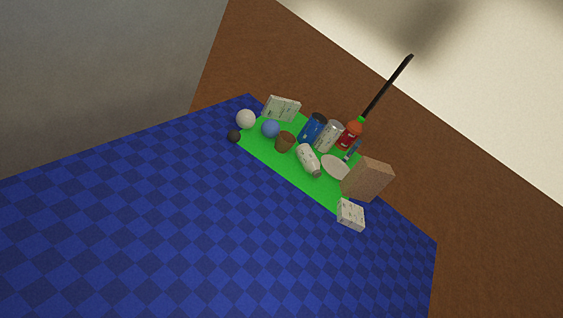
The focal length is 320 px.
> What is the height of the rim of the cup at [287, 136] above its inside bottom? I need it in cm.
6cm.
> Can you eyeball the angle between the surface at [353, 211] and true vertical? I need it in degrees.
90°.
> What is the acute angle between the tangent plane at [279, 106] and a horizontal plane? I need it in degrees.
90°.
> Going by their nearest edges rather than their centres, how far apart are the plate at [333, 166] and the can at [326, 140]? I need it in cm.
1cm.
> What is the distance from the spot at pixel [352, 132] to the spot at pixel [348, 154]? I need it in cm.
9cm.
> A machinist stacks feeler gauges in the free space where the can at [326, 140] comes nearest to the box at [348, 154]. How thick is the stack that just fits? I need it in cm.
6cm.
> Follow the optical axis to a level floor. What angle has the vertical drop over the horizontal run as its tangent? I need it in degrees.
35°.
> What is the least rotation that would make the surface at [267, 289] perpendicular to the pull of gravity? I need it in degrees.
0°.
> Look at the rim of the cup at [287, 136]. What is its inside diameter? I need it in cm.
6cm.
